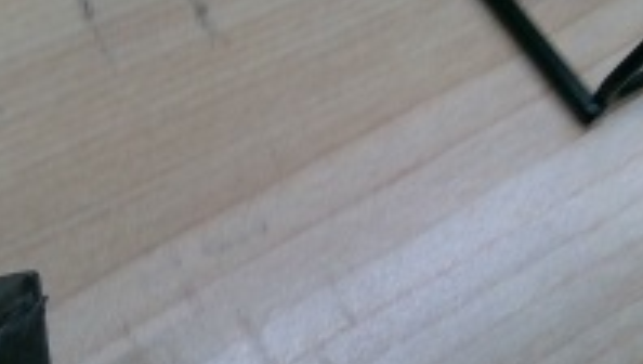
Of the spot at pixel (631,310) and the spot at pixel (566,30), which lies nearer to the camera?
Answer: The spot at pixel (631,310).
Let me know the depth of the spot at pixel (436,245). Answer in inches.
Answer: 5.1 in.
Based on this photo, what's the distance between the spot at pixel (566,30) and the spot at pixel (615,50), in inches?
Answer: 0.4 in.
